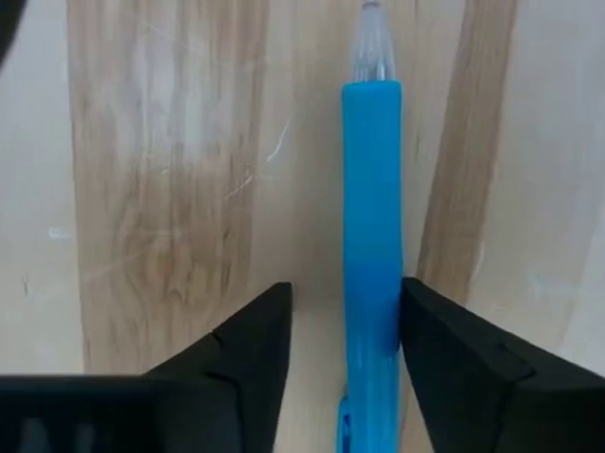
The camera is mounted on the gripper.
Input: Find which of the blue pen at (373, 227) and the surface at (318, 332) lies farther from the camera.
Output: The surface at (318, 332)
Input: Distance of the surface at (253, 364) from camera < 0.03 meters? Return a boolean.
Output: False
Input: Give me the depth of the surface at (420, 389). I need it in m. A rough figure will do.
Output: 0.09 meters
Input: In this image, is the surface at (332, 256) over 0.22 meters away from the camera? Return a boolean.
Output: False
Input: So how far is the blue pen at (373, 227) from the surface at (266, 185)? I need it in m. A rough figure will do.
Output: 0.03 meters
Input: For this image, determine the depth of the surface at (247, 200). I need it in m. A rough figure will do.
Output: 0.10 meters
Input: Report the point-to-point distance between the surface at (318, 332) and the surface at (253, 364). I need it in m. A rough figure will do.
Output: 0.04 meters
